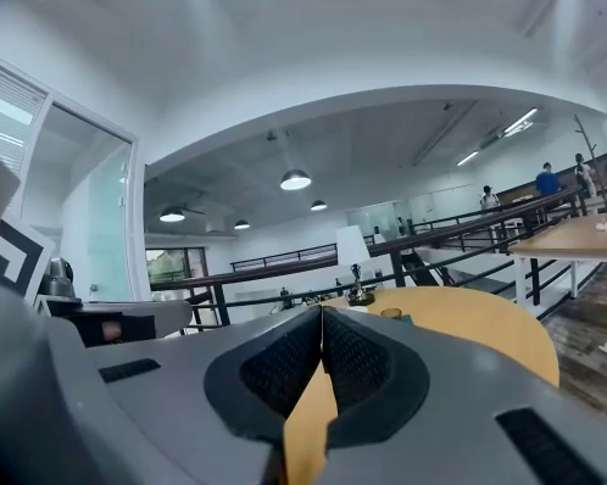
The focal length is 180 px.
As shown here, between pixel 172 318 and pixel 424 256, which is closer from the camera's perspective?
pixel 172 318

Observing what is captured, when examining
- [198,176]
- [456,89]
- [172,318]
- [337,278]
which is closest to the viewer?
[172,318]

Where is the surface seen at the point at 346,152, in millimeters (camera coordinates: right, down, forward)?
(1139, -2401, 4496)

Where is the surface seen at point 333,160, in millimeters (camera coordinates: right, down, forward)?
(812, -2296, 4782)

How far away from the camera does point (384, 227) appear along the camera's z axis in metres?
5.624

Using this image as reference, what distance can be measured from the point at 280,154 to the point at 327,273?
399.4 centimetres

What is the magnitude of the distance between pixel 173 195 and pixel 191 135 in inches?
143.70

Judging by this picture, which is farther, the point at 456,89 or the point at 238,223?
the point at 238,223

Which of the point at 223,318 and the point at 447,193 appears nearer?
the point at 223,318

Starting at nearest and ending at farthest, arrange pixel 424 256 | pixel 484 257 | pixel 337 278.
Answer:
pixel 484 257, pixel 424 256, pixel 337 278

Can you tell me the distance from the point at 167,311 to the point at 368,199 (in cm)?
617.2

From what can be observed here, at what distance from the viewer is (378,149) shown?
14.503ft

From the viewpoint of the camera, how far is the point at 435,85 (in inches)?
36.55

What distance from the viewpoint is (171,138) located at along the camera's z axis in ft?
4.642

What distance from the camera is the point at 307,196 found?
607.0 centimetres

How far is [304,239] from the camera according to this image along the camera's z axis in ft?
20.444

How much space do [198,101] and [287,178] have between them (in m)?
1.615

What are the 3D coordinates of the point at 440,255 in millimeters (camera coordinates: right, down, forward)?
(3340, 394, 3848)

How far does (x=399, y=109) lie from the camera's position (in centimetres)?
286.9

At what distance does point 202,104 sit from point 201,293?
19.895ft

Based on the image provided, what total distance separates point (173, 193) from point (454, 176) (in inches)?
329.01

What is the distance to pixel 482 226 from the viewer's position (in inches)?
37.71

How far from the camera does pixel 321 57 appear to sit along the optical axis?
114.2 cm
